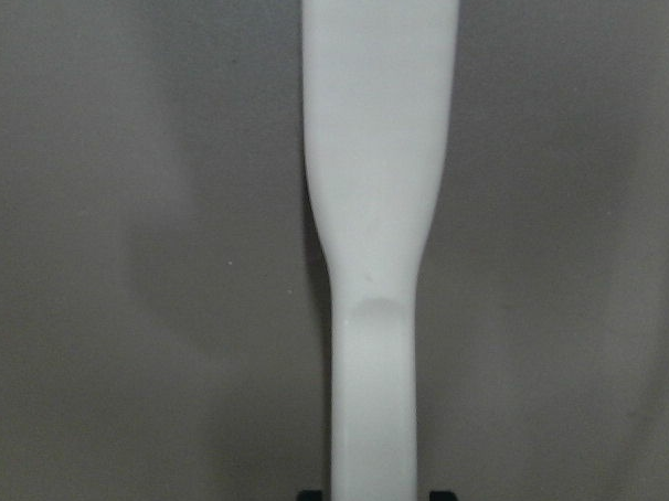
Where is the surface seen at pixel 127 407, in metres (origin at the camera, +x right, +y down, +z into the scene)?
(-0.086, 0.065, 0.211)

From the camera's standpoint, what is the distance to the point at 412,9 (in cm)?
15.6

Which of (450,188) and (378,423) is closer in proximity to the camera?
(378,423)

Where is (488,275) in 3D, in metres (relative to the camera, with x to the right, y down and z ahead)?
(0.061, 0.010, 0.202)

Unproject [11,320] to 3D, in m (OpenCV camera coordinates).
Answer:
(-0.129, 0.028, 0.202)

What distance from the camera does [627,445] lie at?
0.719ft

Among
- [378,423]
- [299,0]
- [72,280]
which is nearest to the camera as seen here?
[378,423]

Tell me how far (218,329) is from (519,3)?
166 millimetres

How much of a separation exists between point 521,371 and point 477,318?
0.099 feet

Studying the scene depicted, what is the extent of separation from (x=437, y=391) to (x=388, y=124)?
115mm

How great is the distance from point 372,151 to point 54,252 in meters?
0.130

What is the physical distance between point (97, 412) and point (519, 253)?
18.3cm

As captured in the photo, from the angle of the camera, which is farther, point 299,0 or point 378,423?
point 299,0

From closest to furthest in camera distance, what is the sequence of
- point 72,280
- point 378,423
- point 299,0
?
point 378,423 → point 299,0 → point 72,280

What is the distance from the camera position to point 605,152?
0.193 m

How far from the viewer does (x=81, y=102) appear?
185 millimetres

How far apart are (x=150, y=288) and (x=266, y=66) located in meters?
0.096

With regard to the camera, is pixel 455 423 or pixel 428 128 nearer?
pixel 428 128

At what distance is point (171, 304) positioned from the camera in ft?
0.663

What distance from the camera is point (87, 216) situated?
0.194 metres

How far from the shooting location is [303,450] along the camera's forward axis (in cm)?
21.6

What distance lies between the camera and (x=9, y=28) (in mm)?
179

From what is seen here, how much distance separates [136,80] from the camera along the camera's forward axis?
18.3 cm
